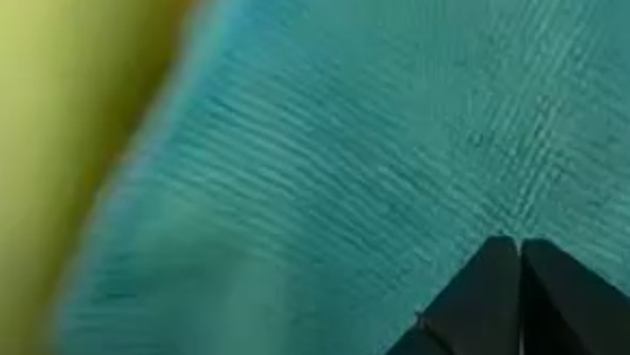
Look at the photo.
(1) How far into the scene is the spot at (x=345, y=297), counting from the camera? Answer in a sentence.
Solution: Looking through the camera, the spot at (x=345, y=297) is about 12.4 cm away.
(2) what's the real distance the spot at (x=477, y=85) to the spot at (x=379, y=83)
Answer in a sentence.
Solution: Between the spot at (x=477, y=85) and the spot at (x=379, y=83), the distance is 1.7 cm.
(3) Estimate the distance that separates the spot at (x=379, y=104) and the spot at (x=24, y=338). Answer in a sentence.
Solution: The distance from the spot at (x=379, y=104) to the spot at (x=24, y=338) is 7.6 cm.
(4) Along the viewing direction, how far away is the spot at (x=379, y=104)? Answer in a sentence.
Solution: Relative to the camera, the spot at (x=379, y=104) sits at a depth of 12.2 cm.
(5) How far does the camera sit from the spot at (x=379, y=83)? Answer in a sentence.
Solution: The spot at (x=379, y=83) appears at a camera distance of 12.2 cm.
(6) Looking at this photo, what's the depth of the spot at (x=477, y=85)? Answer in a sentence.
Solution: The spot at (x=477, y=85) lies at roughly 11.7 cm from the camera.
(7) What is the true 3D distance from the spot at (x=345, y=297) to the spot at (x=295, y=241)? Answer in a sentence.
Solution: The Euclidean distance from the spot at (x=345, y=297) to the spot at (x=295, y=241) measures 1.3 cm.
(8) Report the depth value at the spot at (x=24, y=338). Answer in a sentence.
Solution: Seen from the camera, the spot at (x=24, y=338) lies at a depth of 13.9 cm.
